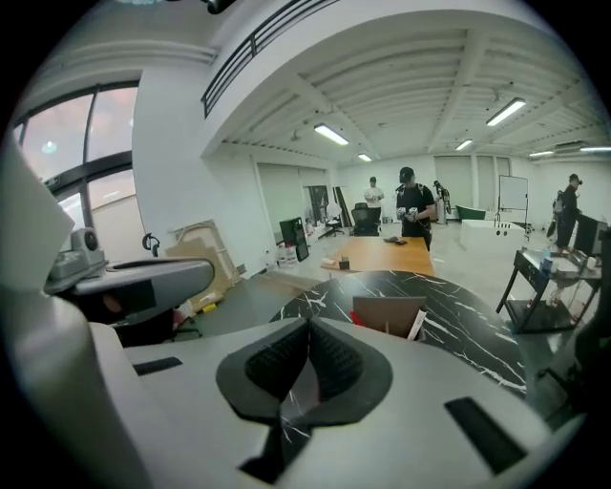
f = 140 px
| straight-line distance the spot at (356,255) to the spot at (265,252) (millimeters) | 2390 |
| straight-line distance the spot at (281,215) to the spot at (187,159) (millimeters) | 2506 |
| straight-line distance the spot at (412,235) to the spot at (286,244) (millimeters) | 2714 |
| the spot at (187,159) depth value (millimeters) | 1891 |
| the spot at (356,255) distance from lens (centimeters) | 157.1 |
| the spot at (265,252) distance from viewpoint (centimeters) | 336.9 |
